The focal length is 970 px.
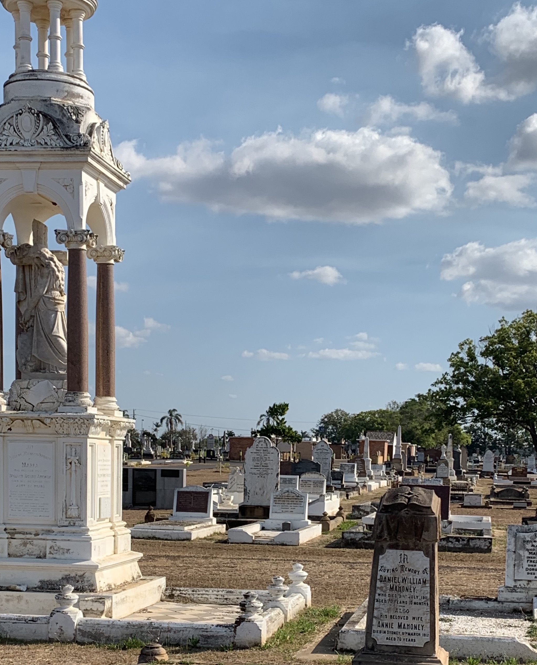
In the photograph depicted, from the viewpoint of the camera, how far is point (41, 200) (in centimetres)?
1344

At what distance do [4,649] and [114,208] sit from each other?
20.9 feet

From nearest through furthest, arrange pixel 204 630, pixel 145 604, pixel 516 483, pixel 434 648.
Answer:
pixel 434 648 < pixel 204 630 < pixel 145 604 < pixel 516 483

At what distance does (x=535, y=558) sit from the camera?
1273cm

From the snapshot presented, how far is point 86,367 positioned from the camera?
1217 cm

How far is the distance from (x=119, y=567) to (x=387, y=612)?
4.82m

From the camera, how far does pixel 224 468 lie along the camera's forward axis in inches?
2384

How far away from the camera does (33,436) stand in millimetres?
12006

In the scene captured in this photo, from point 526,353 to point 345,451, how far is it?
659 inches

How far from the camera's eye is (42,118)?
12.4 meters

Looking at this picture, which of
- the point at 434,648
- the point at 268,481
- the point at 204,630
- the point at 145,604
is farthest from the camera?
the point at 268,481

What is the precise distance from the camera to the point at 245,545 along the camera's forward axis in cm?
2039

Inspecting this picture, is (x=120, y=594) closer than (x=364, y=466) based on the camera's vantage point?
Yes

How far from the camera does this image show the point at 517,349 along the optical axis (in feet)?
200

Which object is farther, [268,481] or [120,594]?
[268,481]

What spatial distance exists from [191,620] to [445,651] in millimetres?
3456

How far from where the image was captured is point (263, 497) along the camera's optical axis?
1031 inches

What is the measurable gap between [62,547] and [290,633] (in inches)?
120

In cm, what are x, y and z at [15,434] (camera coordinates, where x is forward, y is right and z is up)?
(1204, -316, -128)

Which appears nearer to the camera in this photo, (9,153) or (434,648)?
(434,648)

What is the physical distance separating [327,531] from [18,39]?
14386mm

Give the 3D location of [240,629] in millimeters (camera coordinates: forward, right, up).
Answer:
(9871, -280, -3002)

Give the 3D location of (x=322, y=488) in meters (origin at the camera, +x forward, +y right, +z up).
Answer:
(30.81, 1.69, -4.93)
